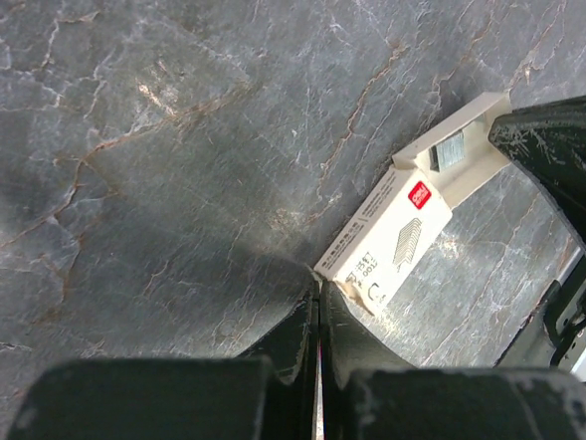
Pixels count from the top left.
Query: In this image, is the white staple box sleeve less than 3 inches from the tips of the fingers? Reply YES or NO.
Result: YES.
